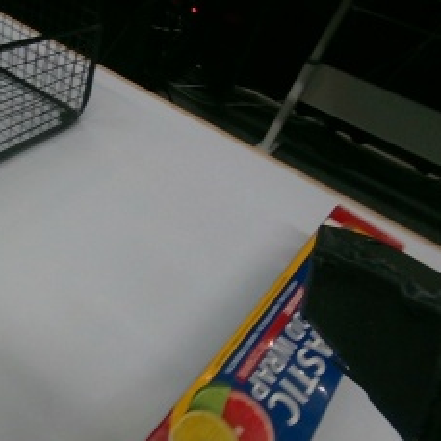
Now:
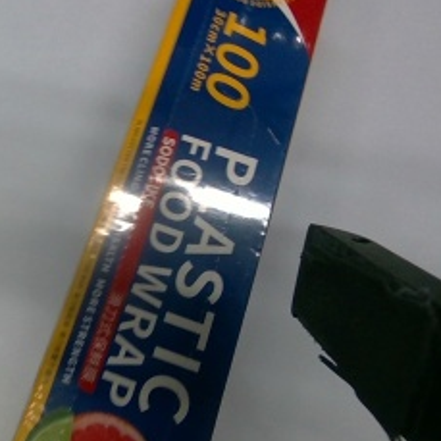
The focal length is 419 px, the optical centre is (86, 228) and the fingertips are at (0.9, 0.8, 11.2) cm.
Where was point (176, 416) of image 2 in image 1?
[288, 421]
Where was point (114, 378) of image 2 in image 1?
[256, 382]
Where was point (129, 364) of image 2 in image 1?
[266, 381]
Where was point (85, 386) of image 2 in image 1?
[238, 379]
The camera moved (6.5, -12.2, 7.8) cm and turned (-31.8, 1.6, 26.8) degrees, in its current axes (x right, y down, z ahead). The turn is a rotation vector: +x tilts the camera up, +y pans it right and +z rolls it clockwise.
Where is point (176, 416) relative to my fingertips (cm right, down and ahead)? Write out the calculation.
In image 1: (288, 421)
Lens distortion: small
With the camera's turn undone = (288, 421) rotated by (31.8, -1.6, -26.8) degrees = (277, 81)
Disparity in y = 81 - 416 = -335 px
Pixels from centre = 81 - 228 = -147 px
Depth = (focal length * move down - pixels from centre * move ahead) / disparity = (419 * (-12.2) - (-147) * 7.8) / (-335) = (-5111.8 - (-1146.6)) / (-335) = -3965.2 / (-335) = 11.8 cm
Right of the camera = (x - centre x) * depth / focal length = (176 - 86) * 11.8 / 419 = 2.5 cm
Down from the camera = (y - centre y) * depth / focal length = (416 - 228) * 11.8 / 419 = 5.3 cm
From the fingertips = (right, down, depth) - fingertips = (2.5, 5.3, 11.8) - (0.9, 0.8, 11.2) = (1.6, 4.5, 0.6) cm
Would the fingertips close on that exact spot? no
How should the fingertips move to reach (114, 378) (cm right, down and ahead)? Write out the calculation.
In image 1: (256, 382)
Lens distortion: small
With the camera's turn undone = (256, 382) rotated by (31.8, -1.6, -26.8) degrees = (240, 59)
Disparity in y = 59 - 378 = -319 px
Pixels from centre = 59 - 228 = -169 px
Depth = (focal length * move down - pixels from centre * move ahead) / disparity = (419 * (-12.2) - (-169) * 7.8) / (-319) = (-5111.8 - (-1318.2)) / (-319) = -3793.6 / (-319) = 11.9 cm
Right of the camera = (x - centre x) * depth / focal length = (114 - 86) * 11.9 / 419 = 0.8 cm
Down from the camera = (y - centre y) * depth / focal length = (378 - 228) * 11.9 / 419 = 4.3 cm
From the fingertips = (right, down, depth) - fingertips = (0.8, 4.3, 11.9) - (0.9, 0.8, 11.2) = (-0.1, 3.5, 0.7) cm
Would the fingertips close on that exact spot? no
